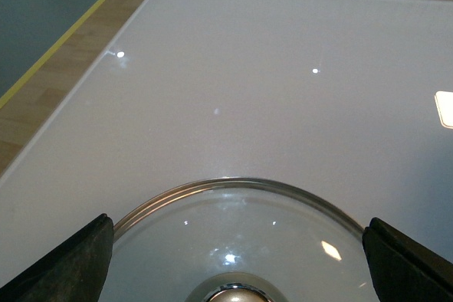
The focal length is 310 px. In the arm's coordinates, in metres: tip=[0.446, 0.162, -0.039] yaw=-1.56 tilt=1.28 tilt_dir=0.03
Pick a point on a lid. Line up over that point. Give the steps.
Lid: pixel (233, 226)
Where the gripper would land: (232, 284)
Offset right in the image ≈ 0.006 m
Offset up in the image ≈ 0.075 m
Image right, in the arm's axes = (cos(yaw), sin(yaw)) = (cos(-1.56), sin(-1.56)) = (0.011, -1.000)
Image up, in the arm's axes = (-sin(yaw), cos(yaw)) = (1.000, 0.011)
Move = offset right × image right + offset up × image up = 0.006 × (0.011, -1.000) + 0.075 × (1.000, 0.011) = (0.075, -0.005) m
New position = tip + move = (0.446, 0.162) + (0.075, -0.005) = (0.521, 0.157) m
Distance to move = √(0.075² + (-0.005)²) = 0.075 m
Lined up already (within 0.02 m)? 0.075 ≥ 0.02, so no
